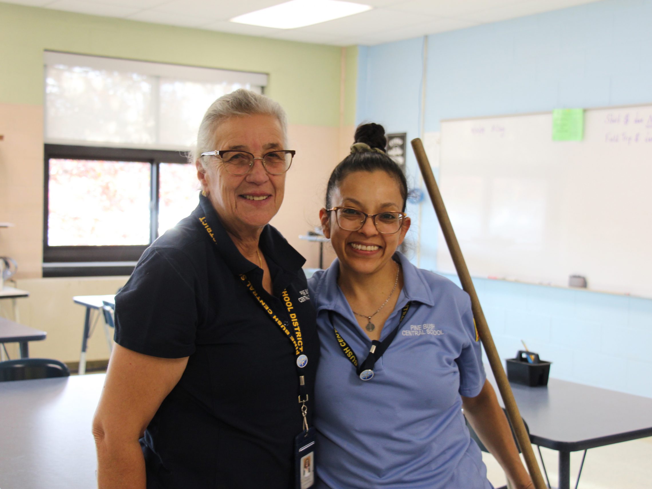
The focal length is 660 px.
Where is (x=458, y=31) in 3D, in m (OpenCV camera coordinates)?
(1.10, -1.76, 5.49)

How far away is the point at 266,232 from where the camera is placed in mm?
1545

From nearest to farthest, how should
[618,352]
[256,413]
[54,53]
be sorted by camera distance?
1. [256,413]
2. [618,352]
3. [54,53]

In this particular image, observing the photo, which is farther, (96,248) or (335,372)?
(96,248)

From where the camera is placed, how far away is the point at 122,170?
5.80m

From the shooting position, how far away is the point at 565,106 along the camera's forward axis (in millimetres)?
4698

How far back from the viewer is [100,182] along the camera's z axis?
573 centimetres

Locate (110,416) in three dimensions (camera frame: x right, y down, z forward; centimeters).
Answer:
(-37, 30, 116)

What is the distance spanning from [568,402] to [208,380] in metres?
1.61

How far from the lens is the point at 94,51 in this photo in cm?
541

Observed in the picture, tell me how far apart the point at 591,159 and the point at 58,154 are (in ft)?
13.6

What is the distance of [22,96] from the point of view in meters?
5.20

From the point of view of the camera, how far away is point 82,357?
483cm

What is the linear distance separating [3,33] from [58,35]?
1.29ft

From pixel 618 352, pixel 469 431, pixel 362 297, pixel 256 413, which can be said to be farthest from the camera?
pixel 618 352

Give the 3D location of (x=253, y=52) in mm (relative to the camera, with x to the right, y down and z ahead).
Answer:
(-662, -1745, 6057)

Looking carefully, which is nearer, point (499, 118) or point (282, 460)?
point (282, 460)

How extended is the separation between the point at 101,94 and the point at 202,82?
872 mm

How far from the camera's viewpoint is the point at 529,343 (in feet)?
16.3

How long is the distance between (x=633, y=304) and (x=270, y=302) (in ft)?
11.9

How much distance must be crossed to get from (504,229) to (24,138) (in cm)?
380

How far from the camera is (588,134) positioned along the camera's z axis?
4.50 meters
